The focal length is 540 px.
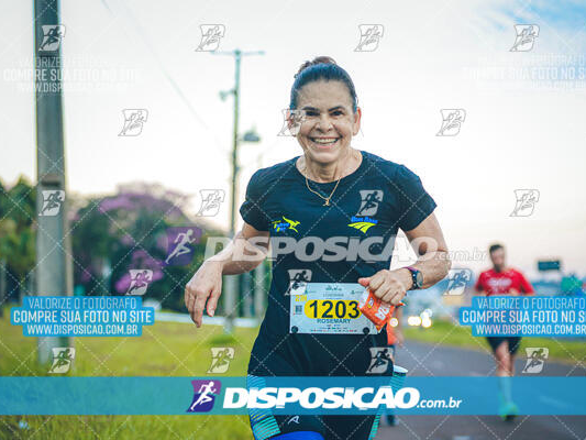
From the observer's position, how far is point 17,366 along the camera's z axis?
5258 millimetres

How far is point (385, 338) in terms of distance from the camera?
110 inches

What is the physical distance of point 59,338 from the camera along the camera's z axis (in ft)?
16.8

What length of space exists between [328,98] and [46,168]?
3.53m

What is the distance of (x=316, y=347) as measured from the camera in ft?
8.96

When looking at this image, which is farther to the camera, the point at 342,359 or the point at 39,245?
the point at 39,245

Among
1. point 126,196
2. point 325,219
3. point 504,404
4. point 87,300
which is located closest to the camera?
point 325,219

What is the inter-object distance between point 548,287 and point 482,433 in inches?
153

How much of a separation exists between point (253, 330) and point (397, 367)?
12.9 meters

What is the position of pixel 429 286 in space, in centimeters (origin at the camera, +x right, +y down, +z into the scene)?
(71, 35, 280)

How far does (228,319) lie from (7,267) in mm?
5969

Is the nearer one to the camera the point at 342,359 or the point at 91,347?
the point at 342,359

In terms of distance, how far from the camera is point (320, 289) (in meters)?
2.89

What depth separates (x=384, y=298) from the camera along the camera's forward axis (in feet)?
7.88

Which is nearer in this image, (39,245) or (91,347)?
(39,245)

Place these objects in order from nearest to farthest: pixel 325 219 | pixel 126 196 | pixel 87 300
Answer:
pixel 325 219 → pixel 87 300 → pixel 126 196

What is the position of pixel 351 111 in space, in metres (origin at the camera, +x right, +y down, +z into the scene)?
(0.30, -0.56, 2.80)

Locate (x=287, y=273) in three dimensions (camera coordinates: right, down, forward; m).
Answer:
(-0.03, 0.27, 2.72)

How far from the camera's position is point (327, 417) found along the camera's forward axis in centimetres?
287

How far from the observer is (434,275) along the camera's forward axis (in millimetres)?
2808

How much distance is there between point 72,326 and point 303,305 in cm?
283

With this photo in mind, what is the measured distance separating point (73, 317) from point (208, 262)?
2.63 m

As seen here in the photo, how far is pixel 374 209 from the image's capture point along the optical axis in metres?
2.74
